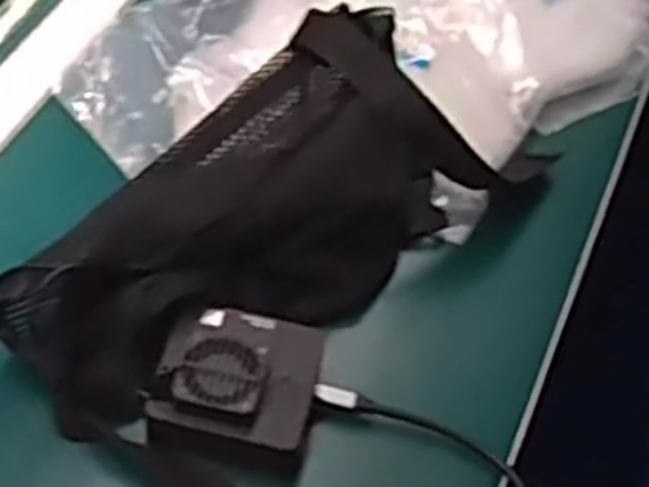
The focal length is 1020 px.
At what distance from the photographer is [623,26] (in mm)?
665

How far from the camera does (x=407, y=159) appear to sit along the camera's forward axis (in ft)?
1.811

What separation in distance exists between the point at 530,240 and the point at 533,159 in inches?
2.15

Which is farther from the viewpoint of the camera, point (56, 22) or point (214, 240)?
point (56, 22)

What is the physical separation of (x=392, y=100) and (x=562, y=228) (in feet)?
0.410

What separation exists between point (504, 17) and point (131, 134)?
24.5cm

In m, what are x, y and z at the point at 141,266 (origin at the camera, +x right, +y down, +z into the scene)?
(-0.089, 0.011, 0.496)

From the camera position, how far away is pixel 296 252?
52.5cm

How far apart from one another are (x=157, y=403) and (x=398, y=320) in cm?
16.9

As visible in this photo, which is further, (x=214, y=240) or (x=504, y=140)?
(x=504, y=140)

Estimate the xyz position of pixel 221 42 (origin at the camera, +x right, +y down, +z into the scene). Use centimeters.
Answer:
(-6.5, -12.6, 64.4)

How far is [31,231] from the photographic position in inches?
22.74

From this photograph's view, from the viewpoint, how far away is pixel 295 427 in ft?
1.588

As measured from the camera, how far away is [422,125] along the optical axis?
21.51 inches

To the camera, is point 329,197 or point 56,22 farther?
point 56,22

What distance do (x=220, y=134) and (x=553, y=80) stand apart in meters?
0.220

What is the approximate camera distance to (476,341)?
1.871 feet

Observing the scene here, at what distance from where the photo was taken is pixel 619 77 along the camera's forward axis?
0.662 metres

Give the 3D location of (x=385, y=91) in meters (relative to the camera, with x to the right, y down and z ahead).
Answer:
(0.031, -0.078, 0.534)

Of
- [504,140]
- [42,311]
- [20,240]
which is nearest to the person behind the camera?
[42,311]

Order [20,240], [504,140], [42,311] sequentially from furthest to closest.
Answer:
[504,140] > [20,240] > [42,311]

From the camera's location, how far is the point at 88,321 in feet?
1.614

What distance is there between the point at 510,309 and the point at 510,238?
0.139ft
